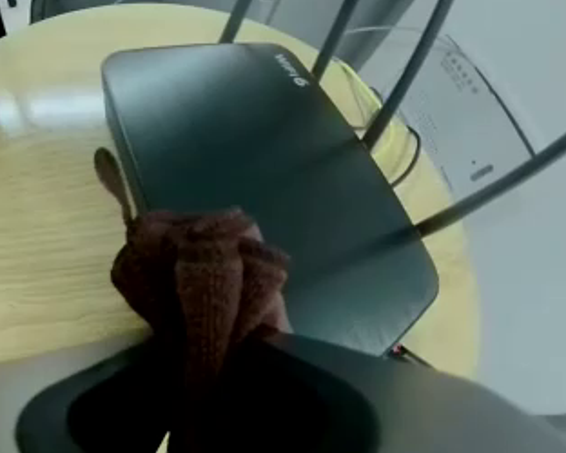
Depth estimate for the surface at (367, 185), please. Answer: Approximately 20.9 centimeters.
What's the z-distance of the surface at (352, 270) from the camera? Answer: Approximately 17.4 centimeters.
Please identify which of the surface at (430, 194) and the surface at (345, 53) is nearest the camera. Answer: That would be the surface at (430, 194).
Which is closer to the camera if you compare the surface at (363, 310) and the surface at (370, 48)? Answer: It's the surface at (363, 310).
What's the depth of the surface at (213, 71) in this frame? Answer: It's 18.2 centimeters away.
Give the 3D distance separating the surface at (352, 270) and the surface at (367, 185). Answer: Close to 7.0 centimeters.
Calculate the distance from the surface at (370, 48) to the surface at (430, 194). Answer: Looks like 73.0 centimeters.
